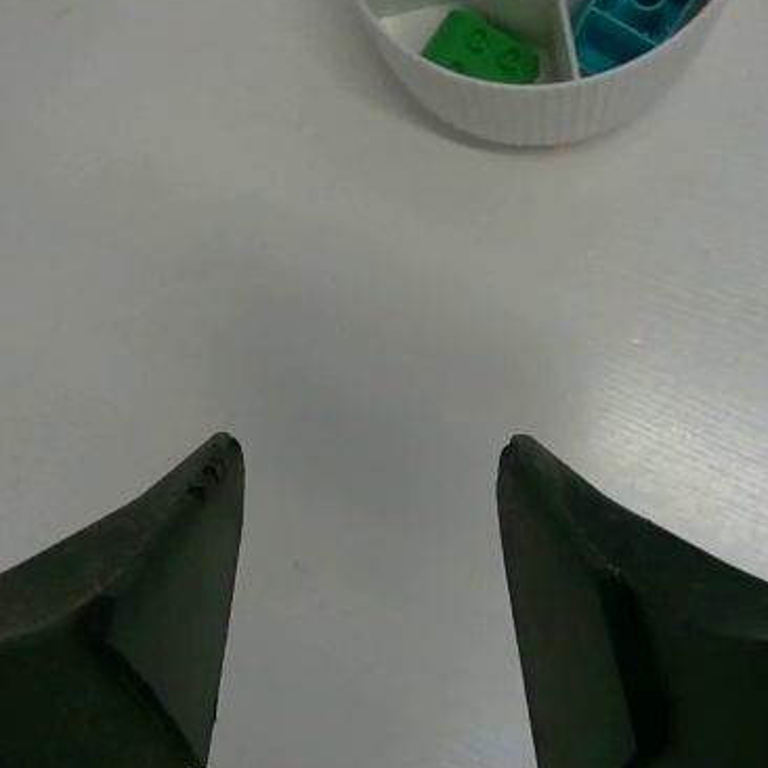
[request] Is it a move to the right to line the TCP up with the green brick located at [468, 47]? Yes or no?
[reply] yes
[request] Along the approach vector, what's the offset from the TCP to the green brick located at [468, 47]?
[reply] 0.220 meters forward.
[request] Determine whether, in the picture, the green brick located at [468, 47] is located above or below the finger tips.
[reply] Above.
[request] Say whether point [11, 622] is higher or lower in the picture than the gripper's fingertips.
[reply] Lower.
